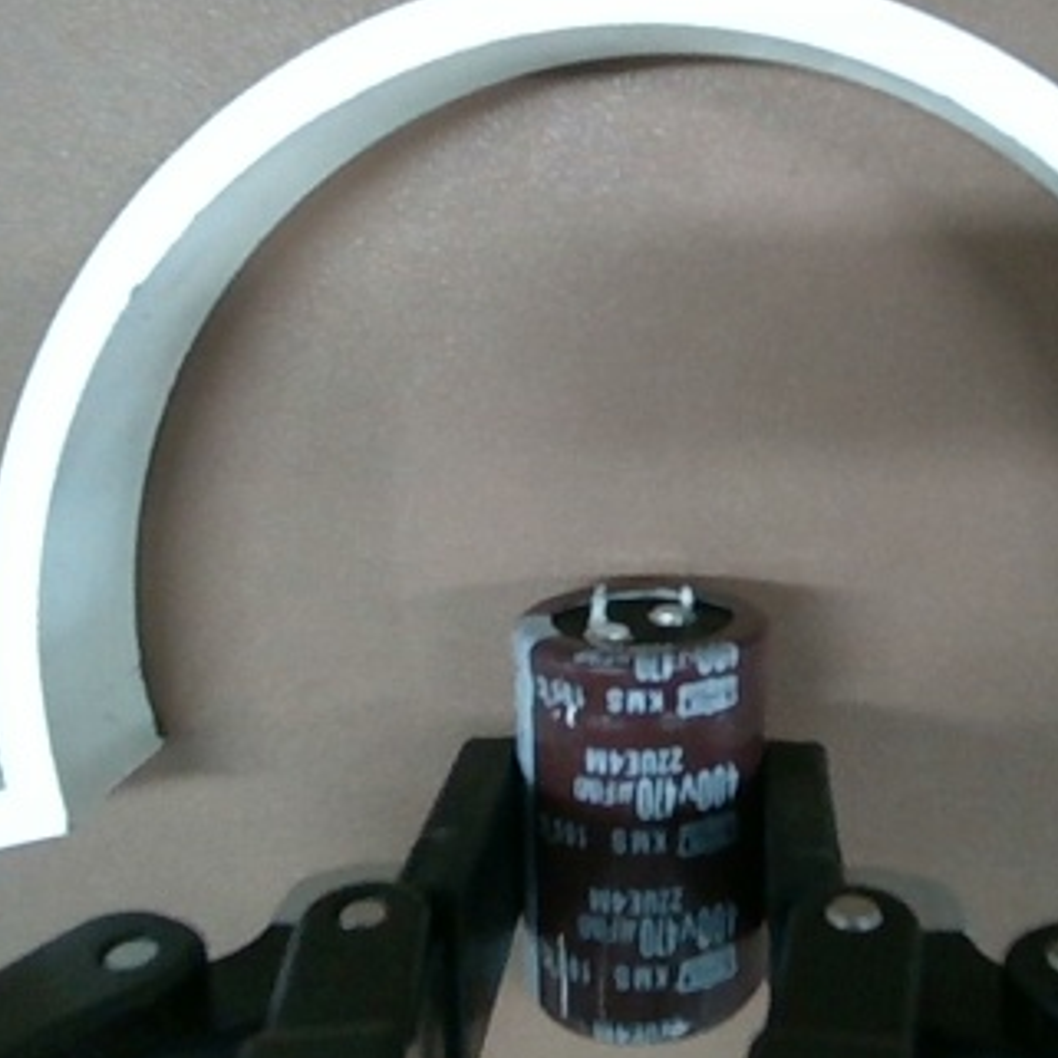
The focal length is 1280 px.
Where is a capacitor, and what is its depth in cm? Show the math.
Location: (637, 674)
Edges: (638, 581), (643, 1039)
Size in pixels = sqrt((643 - 638)**2 + (1039 - 581)**2) = 458 px
Physical size ~ 5.2 cm
Distance = focal length * physical size / size in pixels = 1280 * 5.2 / 458 = 14.5 cm
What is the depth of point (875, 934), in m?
0.12
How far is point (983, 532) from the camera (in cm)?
16.7
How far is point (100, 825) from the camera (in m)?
0.18
